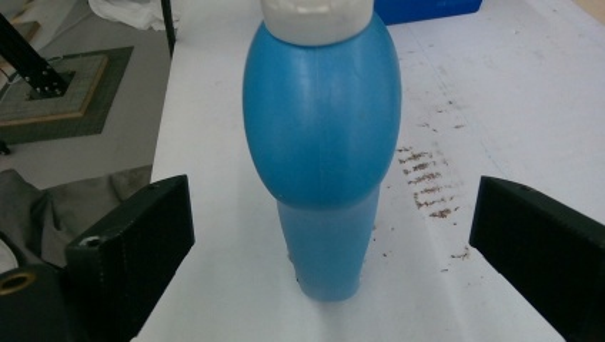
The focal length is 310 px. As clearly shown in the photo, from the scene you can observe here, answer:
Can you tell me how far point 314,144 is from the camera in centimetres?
8.7

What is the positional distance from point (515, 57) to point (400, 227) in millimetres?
249

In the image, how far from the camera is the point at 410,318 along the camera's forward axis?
0.200m

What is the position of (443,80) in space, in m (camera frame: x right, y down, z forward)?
(0.147, -0.094, 0.323)

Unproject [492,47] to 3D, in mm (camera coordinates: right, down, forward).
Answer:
(215, -139, 347)

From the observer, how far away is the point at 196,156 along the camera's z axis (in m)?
0.295

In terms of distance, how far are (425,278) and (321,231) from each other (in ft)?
0.420

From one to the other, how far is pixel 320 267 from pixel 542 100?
289 mm

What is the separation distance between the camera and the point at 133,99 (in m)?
1.376

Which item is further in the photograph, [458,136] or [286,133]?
[458,136]

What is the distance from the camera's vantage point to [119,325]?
6.1 centimetres

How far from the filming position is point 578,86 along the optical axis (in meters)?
0.303

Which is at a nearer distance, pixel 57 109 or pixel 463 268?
pixel 463 268

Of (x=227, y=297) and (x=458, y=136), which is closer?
(x=227, y=297)

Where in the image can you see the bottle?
(321, 143)

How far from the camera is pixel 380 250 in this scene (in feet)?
0.746

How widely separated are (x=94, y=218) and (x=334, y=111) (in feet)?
1.278

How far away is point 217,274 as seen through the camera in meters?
0.229
